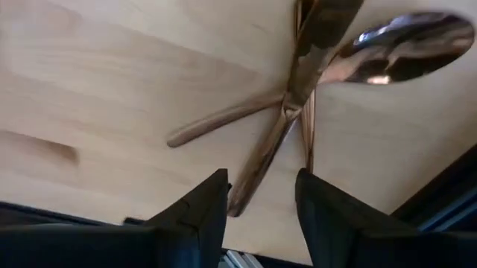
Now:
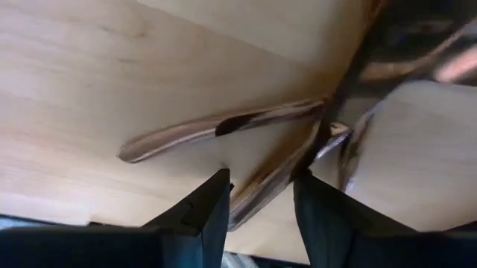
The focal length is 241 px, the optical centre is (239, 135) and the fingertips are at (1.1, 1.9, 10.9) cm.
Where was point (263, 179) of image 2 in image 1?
[257, 164]
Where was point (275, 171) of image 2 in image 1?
[263, 156]
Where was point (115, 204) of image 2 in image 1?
[150, 194]
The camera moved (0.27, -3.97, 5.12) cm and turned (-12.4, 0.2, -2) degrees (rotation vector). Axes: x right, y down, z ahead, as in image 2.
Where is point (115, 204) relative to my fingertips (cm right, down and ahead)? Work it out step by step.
Match in image 1: (150, 194)
Lens distortion: small
With the camera's turn undone = (150, 194) rotated by (12.4, -0.2, 2) degrees = (150, 138)
Parallax in y = 138 - 204 = -66 px
Pixels from centre = 138 - 135 = 3 px
Depth = (focal length * move down - pixels from centre * move ahead) / parallax = (241 * (-3.97) - 3 * 5.12) / (-66) = (-956.77 - 15.36) / (-66) = -972.13 / (-66) = 14.7 cm
Right of the camera = (x - centre x) * depth / focal length = (115 - 239) * 14.7 / 241 = -7.6 cm
Down from the camera = (y - centre y) * depth / focal length = (204 - 135) * 14.7 / 241 = 4.2 cm
From the fingertips = (right, down, depth) - fingertips = (-7.6, 4.2, 14.7) - (1.1, 1.9, 10.9) = (-8.7, 2.3, 3.8) cm
Would closing now pinch that exact spot? no
